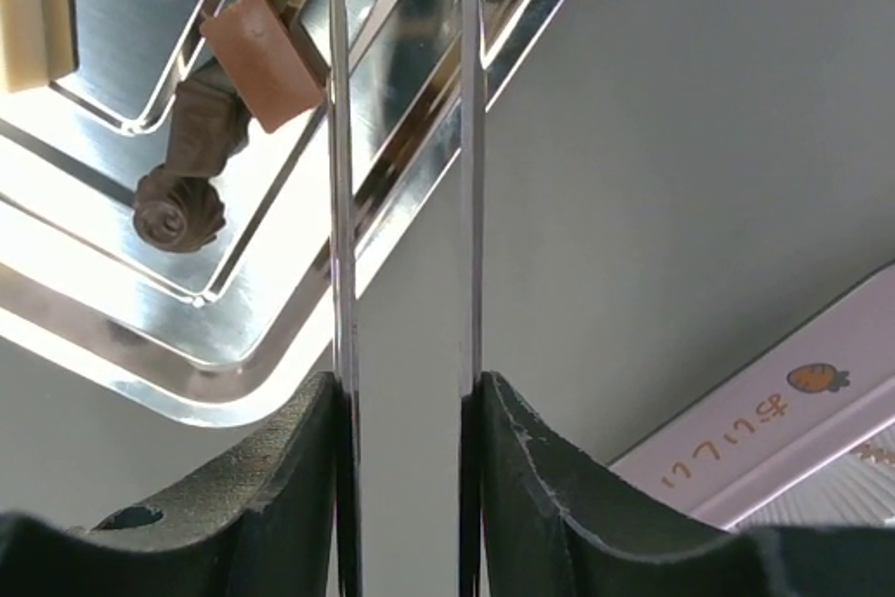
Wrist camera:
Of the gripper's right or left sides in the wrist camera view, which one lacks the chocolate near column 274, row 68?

Right

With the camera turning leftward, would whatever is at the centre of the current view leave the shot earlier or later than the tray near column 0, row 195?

Earlier

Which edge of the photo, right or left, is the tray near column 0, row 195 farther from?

Right

